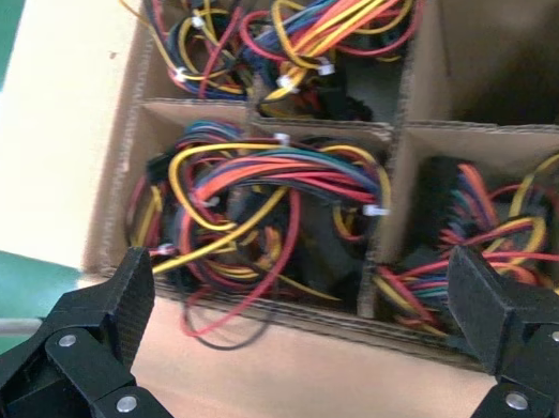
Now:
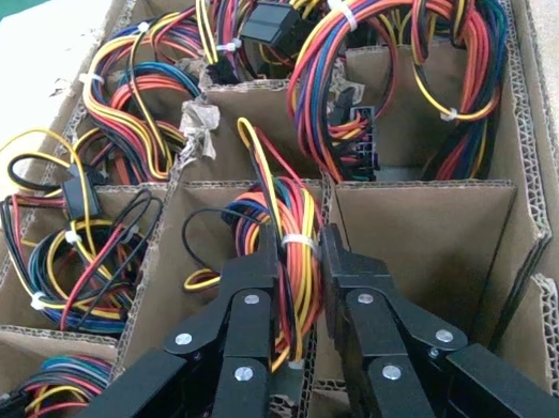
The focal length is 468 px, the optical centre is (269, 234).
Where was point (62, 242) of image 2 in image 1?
[190, 27]
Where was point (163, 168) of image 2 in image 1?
out of view
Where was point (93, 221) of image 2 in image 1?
[212, 10]
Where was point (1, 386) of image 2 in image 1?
[157, 147]
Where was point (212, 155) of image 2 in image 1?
out of view
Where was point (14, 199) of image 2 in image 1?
out of view
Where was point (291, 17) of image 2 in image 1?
out of view
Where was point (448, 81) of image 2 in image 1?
out of view
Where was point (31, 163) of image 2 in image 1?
out of view
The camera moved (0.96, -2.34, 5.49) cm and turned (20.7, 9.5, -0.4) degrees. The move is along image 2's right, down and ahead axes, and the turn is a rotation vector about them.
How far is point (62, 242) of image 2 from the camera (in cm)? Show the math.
Match in image 1: (190, 27)
Lens distortion: small
Corrected for the turn = (190, 27) rotated by (-20.7, -9.5, 0.4) degrees = (118, 203)
Shift in x = 118 - 62 = 56 px
Pixels from centre = 118 - 269 = -151 px
Depth = (focal length * move right - pixels from centre * move ahead) / shift = (468 * 0.96 - (-151) * 5.49) / 56 = (449.28 - (-828.99)) / 56 = 1278.27 / 56 = 22.8 cm
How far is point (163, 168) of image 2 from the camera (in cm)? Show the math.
Match in image 1: out of view, so can't triangulate
Estimated depth ≈ 27.4 cm
